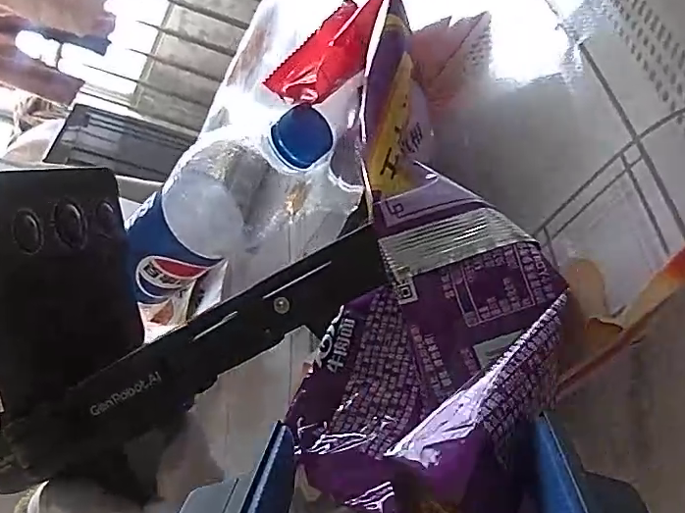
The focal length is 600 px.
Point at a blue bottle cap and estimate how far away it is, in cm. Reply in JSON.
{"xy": [303, 135], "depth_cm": 28.8}
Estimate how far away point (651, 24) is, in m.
0.141
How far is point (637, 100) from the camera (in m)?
0.136
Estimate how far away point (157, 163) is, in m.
1.884
